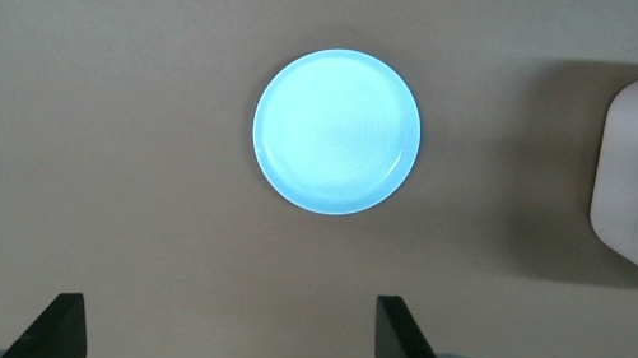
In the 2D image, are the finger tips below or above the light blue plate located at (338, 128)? The finger tips appear below the light blue plate located at (338, 128) in the 2D image.
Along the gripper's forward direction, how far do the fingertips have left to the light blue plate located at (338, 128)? 40.4 centimeters in the pointing direction.
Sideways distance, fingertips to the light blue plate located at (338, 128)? 9.7 centimeters to the right, approximately.
